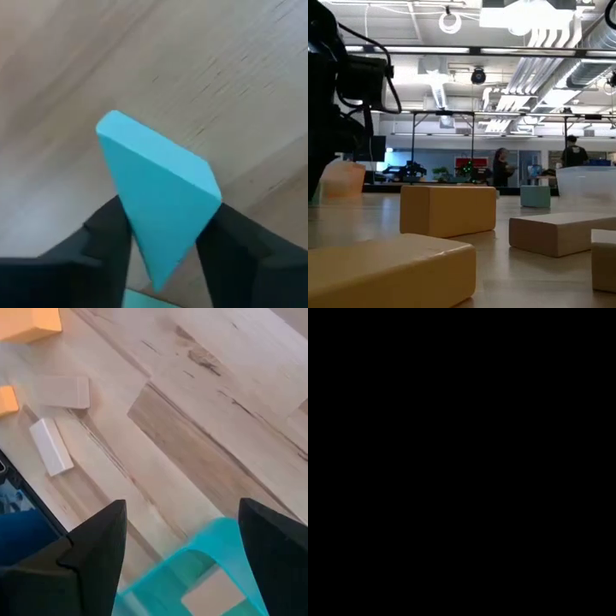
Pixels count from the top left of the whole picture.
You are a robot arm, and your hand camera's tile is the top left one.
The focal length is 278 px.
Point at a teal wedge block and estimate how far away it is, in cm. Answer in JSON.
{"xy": [156, 183], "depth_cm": 8.0}
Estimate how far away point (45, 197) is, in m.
0.118
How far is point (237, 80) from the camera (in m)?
0.095
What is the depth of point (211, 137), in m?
0.103
